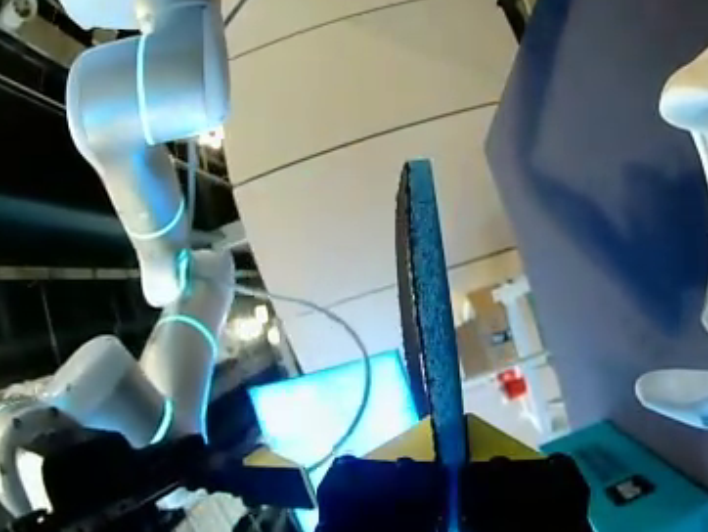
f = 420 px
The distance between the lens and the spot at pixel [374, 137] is 219 cm.
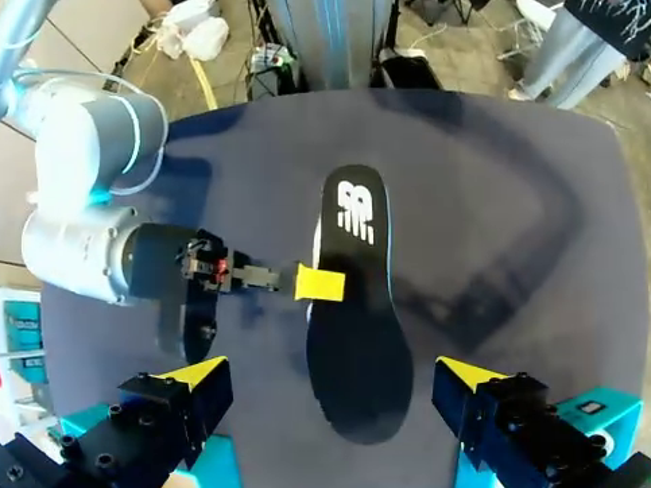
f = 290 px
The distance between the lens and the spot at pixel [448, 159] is 46 cm.
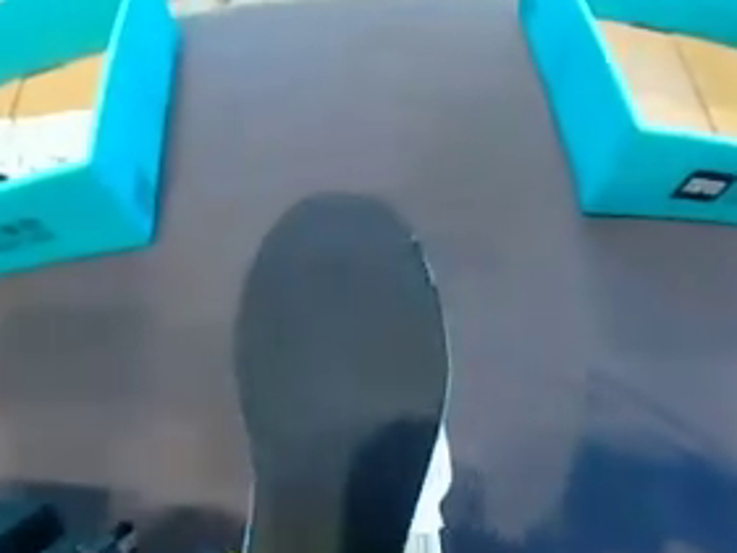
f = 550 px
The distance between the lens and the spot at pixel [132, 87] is 46 cm.
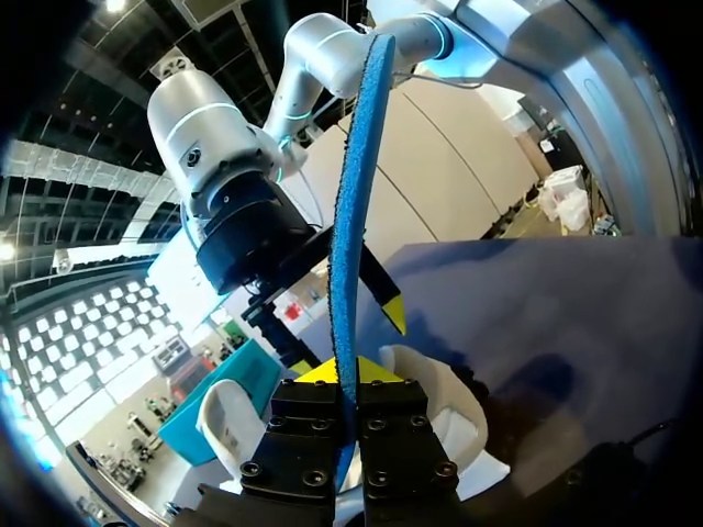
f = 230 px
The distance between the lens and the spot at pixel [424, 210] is 213 cm.
